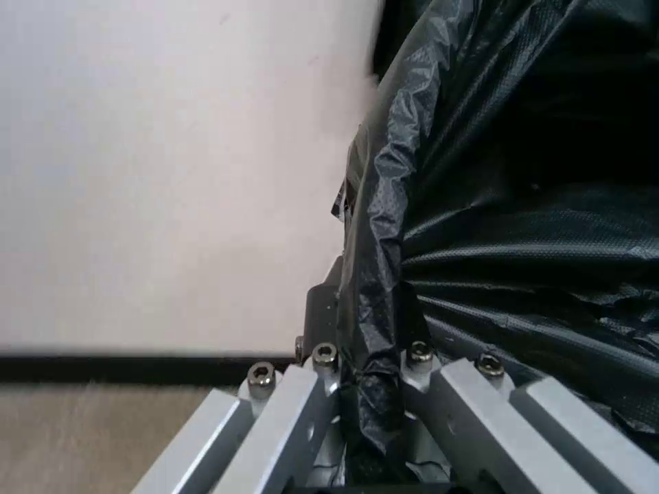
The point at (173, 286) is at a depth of 19.4 inches.
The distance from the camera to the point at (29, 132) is 15.6 inches.
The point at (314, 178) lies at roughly 18.2 inches from the camera.
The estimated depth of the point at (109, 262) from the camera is 18.4 inches.
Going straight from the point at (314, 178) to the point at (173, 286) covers 9.5 inches.
